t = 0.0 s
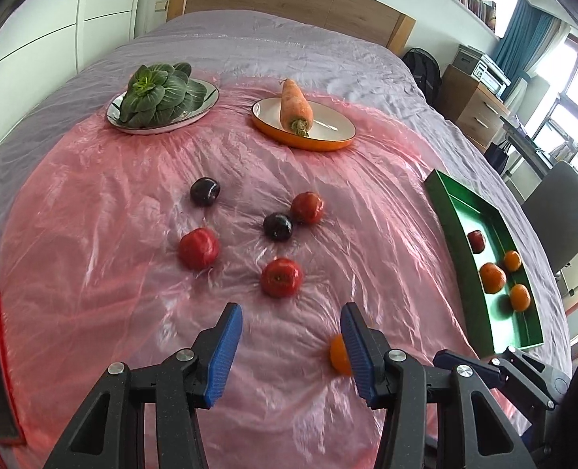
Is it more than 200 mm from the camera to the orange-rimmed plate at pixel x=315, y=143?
Yep

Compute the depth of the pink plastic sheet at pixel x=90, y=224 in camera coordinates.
162 mm

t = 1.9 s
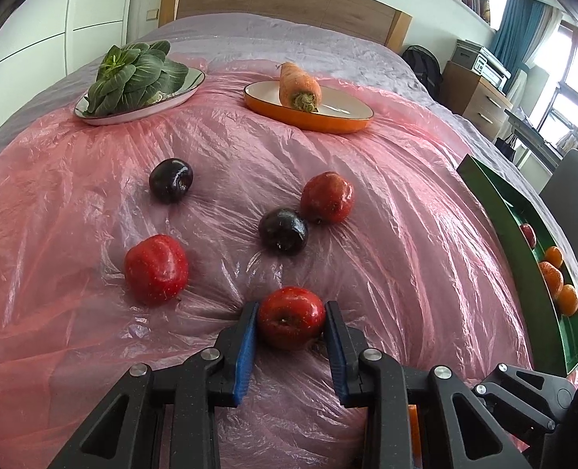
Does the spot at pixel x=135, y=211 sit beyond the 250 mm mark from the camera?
Nope

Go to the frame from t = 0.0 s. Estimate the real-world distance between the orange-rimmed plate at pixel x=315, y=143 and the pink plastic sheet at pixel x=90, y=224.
286 mm

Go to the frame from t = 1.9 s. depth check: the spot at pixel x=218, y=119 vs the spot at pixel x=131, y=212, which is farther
The spot at pixel x=218, y=119

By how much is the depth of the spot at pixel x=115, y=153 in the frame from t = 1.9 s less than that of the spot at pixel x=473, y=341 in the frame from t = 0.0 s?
46 mm

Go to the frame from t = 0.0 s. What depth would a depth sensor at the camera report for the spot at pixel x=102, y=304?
135 mm

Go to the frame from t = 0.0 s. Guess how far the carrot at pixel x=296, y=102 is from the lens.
321 mm

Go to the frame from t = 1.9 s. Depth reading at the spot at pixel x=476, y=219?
187 mm

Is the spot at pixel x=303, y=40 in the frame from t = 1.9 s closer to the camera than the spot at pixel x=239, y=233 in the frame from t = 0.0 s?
Nope

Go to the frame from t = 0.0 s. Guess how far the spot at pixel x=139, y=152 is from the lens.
234 mm

